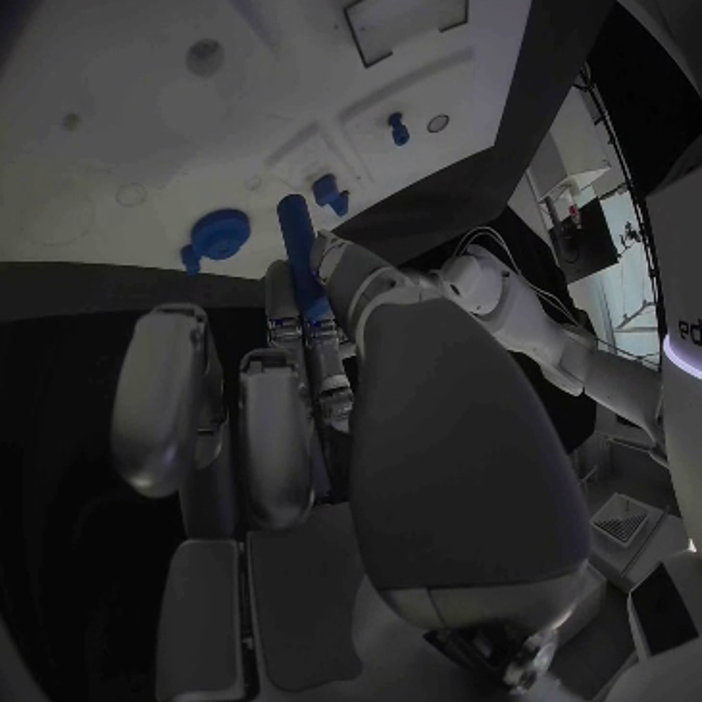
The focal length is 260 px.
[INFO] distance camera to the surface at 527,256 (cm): 110.8
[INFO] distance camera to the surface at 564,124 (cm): 90.2
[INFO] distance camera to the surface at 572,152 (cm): 92.8
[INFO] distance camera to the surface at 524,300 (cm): 41.7
